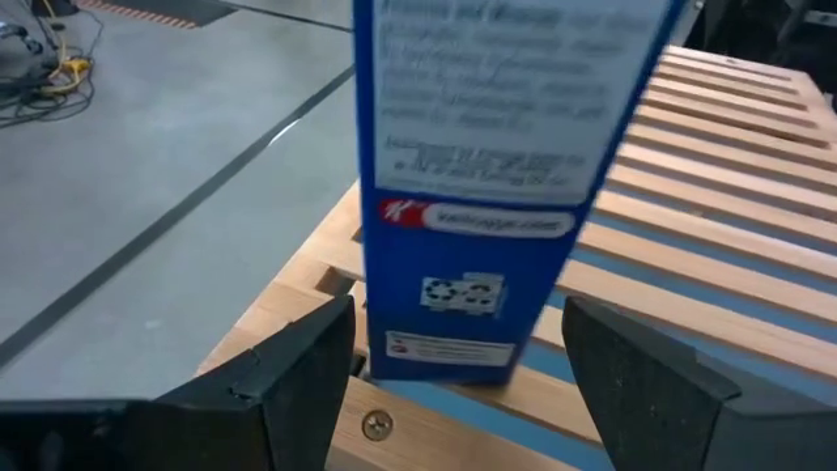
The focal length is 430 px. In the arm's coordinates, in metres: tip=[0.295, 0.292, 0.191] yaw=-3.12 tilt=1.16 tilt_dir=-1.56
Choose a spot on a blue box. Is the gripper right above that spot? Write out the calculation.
Blue box: at (501, 83)
Where the gripper would land: (456, 344)
Error right in the image ≈ 0.000 m
Error up in the image ≈ -0.006 m (measured parallel to the ground, though from here the point appears above the landing spot)
Image right, in the arm's axes = (cos(yaw), sin(yaw)) = (cos(-3.12), sin(-3.12)) = (-1.000, -0.022)
Image up, in the arm's axes = (-sin(yaw), cos(yaw)) = (0.022, -1.000)
Move = error right × image right + error up × image up = 0.000 × (-1.000, -0.022) + (-0.006) × (0.022, -1.000) = (0.000, 0.006) m
New position = tip + move = (0.295, 0.292) + (0.000, 0.006) = (0.295, 0.298) m
Length of the move = √(0.000² + 0.006²) = 0.006 m
Lined up (within 0.02 m)? 0.006 < 0.02, so yes
